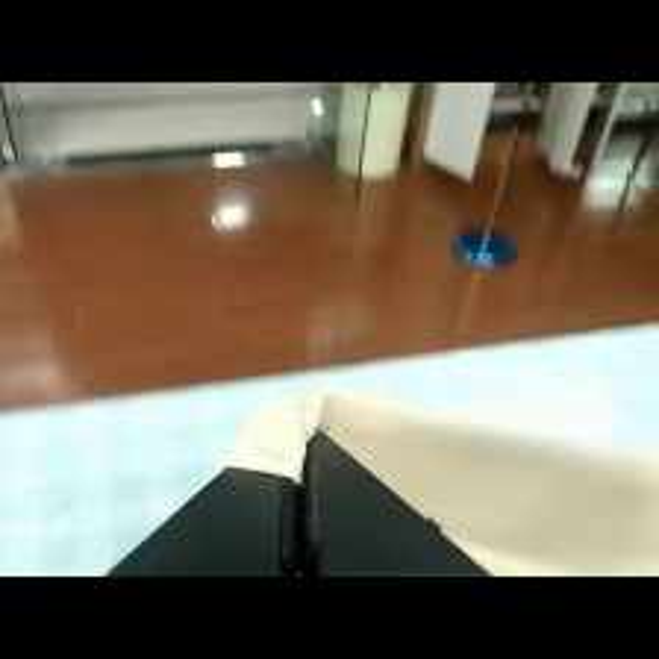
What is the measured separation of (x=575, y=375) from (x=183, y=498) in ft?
1.895

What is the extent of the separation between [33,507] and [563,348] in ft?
2.498

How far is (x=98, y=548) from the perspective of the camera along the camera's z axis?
2.551 ft

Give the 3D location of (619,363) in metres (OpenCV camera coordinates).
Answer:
(0.458, 0.033, 1.038)

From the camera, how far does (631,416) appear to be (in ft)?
3.143

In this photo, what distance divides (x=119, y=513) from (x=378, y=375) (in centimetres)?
39.9

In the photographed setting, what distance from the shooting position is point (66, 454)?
876mm

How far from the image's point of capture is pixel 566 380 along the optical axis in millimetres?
1006

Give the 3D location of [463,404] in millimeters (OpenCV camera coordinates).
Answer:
(213, 87, 966)

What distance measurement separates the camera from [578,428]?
3.084 ft

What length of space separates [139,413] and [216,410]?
100mm

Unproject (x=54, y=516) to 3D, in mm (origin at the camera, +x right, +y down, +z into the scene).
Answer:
(-289, 201, 807)

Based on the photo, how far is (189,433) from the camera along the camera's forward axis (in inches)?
35.73

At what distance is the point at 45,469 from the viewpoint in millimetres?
858

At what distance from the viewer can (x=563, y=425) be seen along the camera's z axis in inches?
37.11

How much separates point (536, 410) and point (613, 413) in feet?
0.343

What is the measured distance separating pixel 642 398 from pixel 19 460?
83.1cm

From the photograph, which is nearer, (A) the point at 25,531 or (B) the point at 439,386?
(A) the point at 25,531

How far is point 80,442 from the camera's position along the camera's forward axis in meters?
0.891
